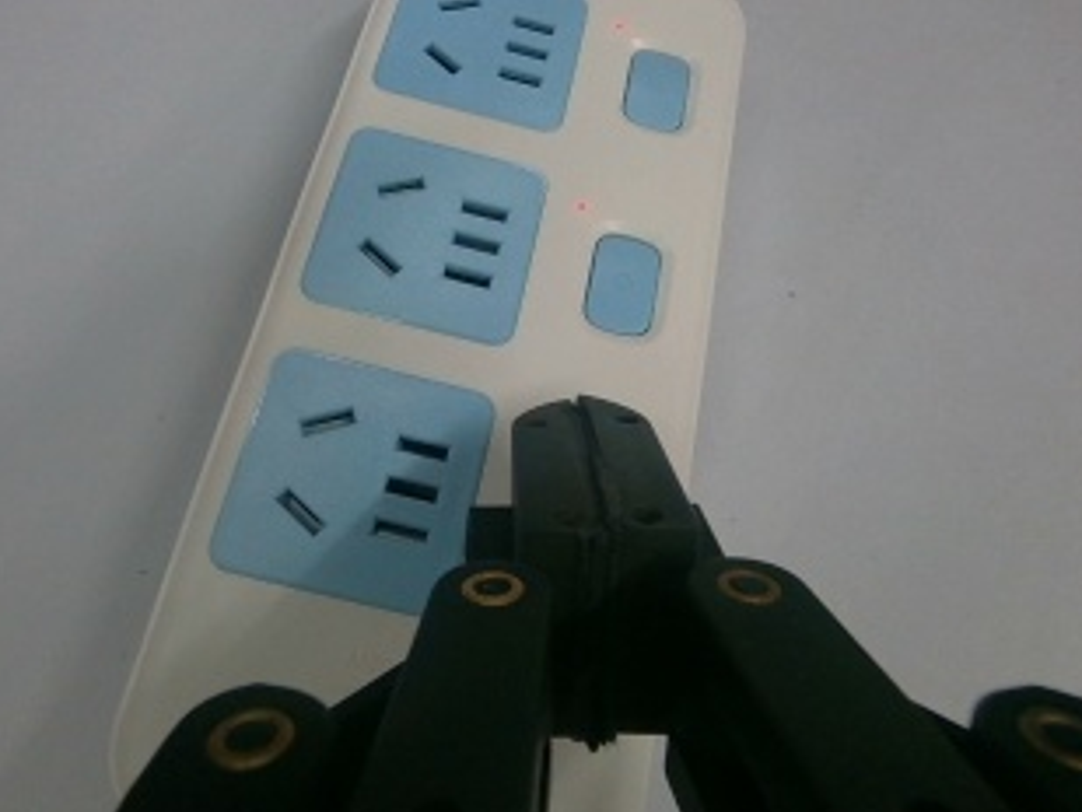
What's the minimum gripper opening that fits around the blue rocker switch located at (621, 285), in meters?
0.011 meters
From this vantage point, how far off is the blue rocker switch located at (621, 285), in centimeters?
12.7 centimeters
